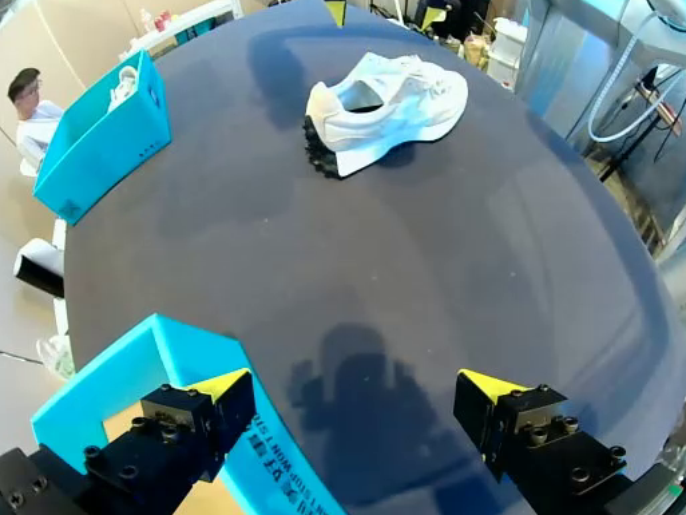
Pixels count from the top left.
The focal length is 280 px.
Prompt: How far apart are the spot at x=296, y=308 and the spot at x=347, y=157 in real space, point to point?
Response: 19.7 centimeters.

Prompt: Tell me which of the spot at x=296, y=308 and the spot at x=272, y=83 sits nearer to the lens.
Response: The spot at x=296, y=308.

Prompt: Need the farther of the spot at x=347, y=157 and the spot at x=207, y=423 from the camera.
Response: The spot at x=347, y=157.

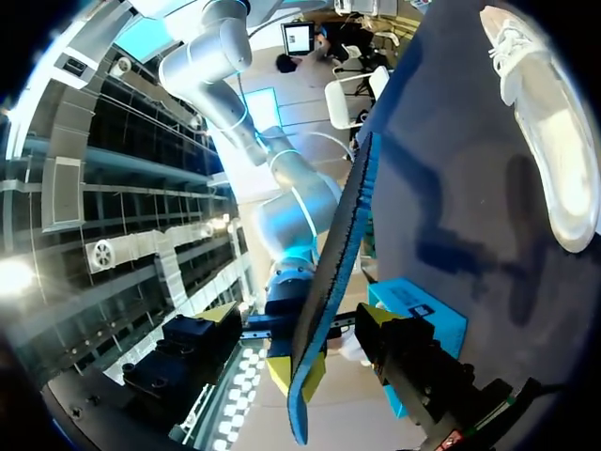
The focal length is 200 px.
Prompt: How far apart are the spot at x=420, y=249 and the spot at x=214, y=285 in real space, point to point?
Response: 595.4 centimeters.

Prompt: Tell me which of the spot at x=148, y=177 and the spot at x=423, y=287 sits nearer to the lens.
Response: The spot at x=423, y=287.

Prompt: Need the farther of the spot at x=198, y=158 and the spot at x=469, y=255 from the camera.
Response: The spot at x=198, y=158.

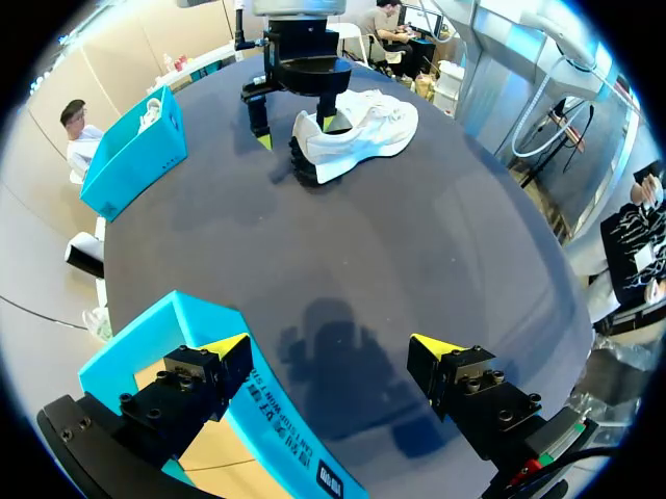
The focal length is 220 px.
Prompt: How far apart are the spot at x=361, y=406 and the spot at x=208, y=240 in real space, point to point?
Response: 35.2 centimeters.

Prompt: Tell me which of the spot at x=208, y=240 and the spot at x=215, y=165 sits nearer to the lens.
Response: The spot at x=208, y=240.

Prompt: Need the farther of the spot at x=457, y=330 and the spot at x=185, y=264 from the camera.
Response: The spot at x=185, y=264.

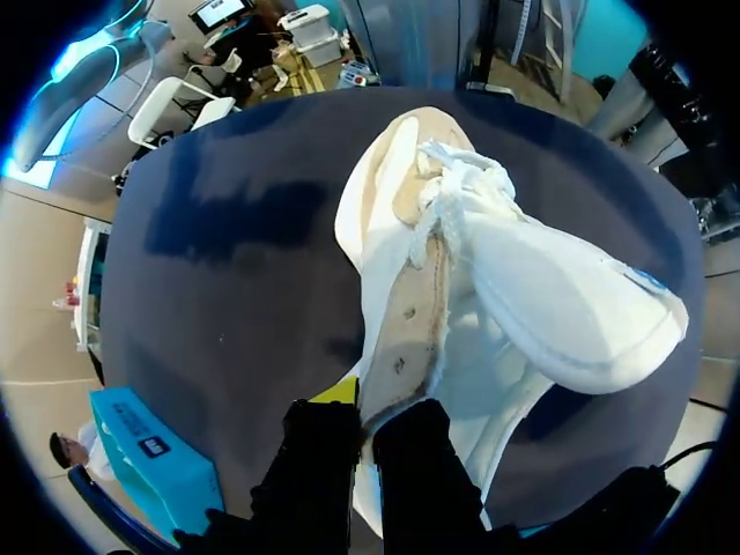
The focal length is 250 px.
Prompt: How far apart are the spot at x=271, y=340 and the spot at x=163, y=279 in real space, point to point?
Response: 27.3 centimeters.

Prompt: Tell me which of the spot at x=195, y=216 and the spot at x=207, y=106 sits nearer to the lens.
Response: The spot at x=195, y=216.

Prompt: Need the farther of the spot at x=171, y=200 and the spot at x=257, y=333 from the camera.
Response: The spot at x=171, y=200.

